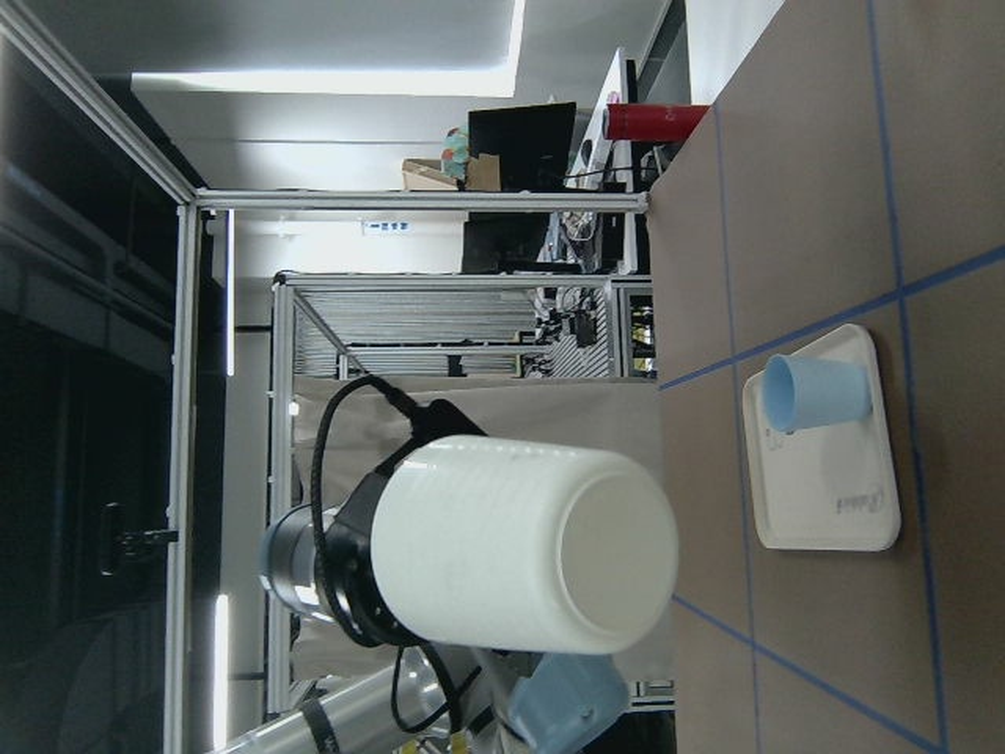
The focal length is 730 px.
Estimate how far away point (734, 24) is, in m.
1.273
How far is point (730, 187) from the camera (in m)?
1.054
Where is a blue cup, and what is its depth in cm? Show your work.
Position in the image: (807, 393)
Edge pixels: (762, 394), (870, 394)
Size in pixels = 870 - 762 = 108 px
True size: about 10.2 cm
Distance = focal length * true size / size in pixels = 730 * 10.2 / 108 = 68.9 cm
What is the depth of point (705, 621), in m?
1.188
